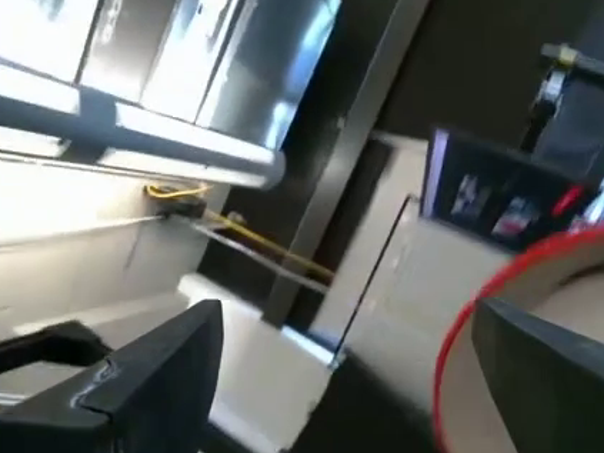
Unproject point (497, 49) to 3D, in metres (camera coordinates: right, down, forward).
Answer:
(1.222, -1.103, 2.885)

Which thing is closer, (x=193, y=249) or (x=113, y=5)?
(x=113, y=5)

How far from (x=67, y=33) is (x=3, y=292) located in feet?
4.102

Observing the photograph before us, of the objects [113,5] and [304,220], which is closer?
[113,5]

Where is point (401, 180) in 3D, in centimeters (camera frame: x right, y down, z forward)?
(66.7, -30.2, 308.3)

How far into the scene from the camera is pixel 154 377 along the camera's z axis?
0.228 ft

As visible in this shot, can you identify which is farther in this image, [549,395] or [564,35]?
[564,35]

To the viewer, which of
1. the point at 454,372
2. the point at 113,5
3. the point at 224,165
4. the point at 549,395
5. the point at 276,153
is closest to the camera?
the point at 549,395

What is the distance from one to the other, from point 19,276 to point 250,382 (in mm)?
1684

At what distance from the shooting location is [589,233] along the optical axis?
11.7 cm

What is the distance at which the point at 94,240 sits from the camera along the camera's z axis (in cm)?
248.0

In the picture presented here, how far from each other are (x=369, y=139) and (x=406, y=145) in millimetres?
257

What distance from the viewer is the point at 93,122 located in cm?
124.8

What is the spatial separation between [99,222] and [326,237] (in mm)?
1486

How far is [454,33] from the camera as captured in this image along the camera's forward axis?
2981mm

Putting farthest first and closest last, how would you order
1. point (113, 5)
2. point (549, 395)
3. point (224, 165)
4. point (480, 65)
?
1. point (480, 65)
2. point (224, 165)
3. point (113, 5)
4. point (549, 395)

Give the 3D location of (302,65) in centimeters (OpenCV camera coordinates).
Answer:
(0.2, -100.0, 289.8)

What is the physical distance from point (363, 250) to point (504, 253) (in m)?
1.873

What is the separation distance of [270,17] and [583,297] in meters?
2.539

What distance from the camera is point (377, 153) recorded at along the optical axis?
3141 millimetres

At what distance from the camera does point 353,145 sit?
3.175 m

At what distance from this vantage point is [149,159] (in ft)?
4.961

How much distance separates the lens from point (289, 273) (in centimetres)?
328.5
